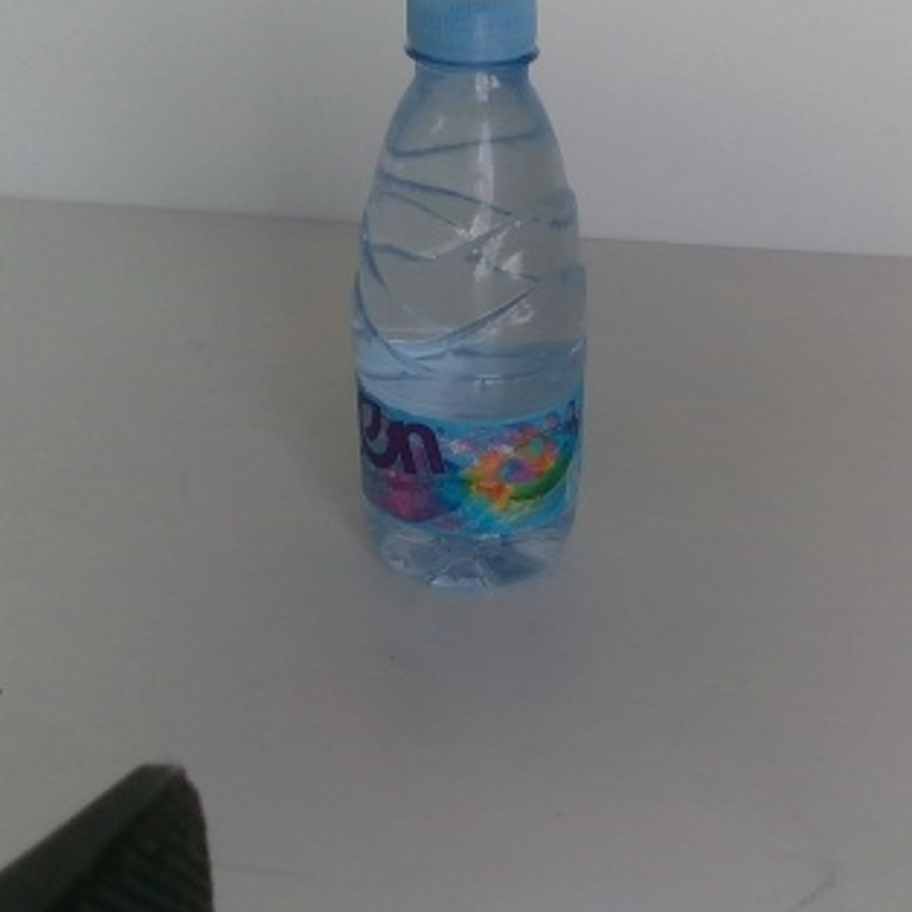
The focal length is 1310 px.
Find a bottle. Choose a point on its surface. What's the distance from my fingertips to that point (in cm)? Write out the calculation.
Where the fingertips would meet: pixel (605, 863), depth ≈ 11.9 cm
Bottle: pixel (469, 265), depth ≈ 33.5 cm
Ahead = object depth − fingertip depth = 33.5 − 11.9 = 21.6 cm
Right of the fingertips ≈ -2.1 cm
Down from the fingertips ≈ -9.4 cm
Distance = √(ahead² + right² + down²) = √(21.6² + (-2.1)² + (-9.4)²) = 23.7 cm
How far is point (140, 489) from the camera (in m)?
0.433
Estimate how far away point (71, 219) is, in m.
0.642
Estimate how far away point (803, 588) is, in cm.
39.9
